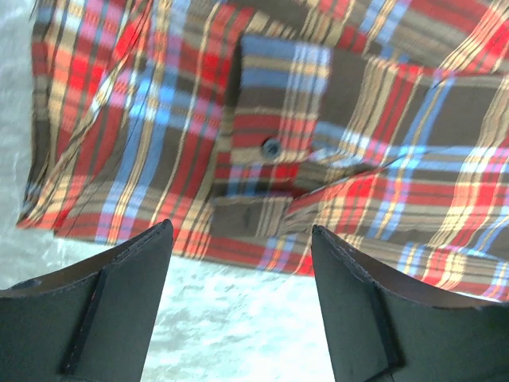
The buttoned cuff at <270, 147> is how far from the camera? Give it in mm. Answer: The depth is 186mm.
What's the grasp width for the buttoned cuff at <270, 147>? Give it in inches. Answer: About 1.9in across.
